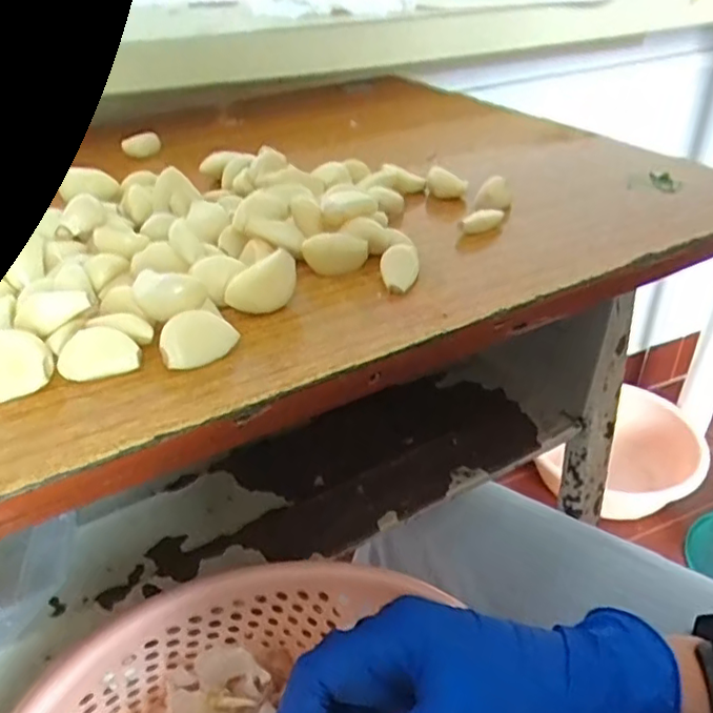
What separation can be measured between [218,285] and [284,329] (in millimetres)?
34

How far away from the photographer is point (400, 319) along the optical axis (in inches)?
9.46

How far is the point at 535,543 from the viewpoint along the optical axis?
1.319ft

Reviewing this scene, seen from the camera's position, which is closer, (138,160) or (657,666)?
(657,666)

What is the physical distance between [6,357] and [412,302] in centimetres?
14.3

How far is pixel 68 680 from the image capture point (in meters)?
0.267

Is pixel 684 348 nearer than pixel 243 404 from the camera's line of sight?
No

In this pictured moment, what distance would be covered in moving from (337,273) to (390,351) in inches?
2.44

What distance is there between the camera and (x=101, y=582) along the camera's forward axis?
0.331 metres

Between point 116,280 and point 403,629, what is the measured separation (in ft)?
0.620

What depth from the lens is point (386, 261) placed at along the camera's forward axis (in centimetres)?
26.1

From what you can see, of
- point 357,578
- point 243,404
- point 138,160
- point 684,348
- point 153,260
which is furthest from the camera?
point 684,348

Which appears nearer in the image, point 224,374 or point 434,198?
point 224,374

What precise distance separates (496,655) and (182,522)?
185 millimetres

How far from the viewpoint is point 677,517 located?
1.062m

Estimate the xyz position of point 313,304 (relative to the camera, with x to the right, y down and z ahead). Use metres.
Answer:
(-0.017, -0.021, 0.257)

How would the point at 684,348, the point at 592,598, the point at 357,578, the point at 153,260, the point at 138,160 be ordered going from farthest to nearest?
1. the point at 684,348
2. the point at 138,160
3. the point at 592,598
4. the point at 357,578
5. the point at 153,260

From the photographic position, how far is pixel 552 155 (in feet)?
1.278

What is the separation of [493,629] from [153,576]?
17.2 centimetres

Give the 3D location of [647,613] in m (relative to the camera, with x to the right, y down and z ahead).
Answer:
(0.163, 0.145, 0.360)

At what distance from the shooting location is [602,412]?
1.432 ft

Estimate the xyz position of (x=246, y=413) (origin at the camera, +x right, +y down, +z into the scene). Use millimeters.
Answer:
(-35, 18, 202)

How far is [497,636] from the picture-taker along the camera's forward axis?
10.91 inches
